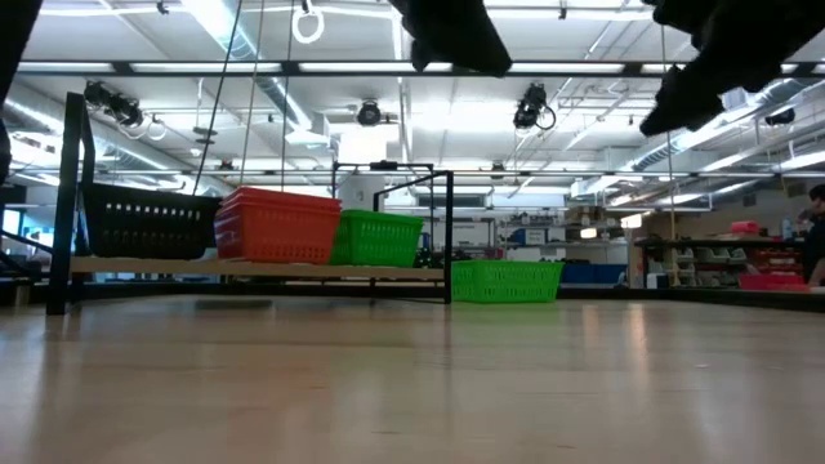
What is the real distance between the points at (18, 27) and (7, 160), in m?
0.124
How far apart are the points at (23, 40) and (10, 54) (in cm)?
1.9
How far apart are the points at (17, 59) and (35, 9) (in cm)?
5.1
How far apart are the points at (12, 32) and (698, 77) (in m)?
0.589
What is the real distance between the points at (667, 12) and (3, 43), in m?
0.596
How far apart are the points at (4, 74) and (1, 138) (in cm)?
6.1
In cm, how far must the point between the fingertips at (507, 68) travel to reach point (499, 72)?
0.8
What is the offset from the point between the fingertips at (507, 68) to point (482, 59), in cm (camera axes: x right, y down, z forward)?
-2.4, -0.5, -0.8
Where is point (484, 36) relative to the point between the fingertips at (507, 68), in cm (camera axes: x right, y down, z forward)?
-2.4, -2.0, -1.9
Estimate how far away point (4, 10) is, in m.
0.378
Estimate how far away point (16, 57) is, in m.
0.398
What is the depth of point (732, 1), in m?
0.317
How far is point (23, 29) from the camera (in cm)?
39.7
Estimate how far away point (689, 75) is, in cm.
31.0
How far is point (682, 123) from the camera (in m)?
0.356
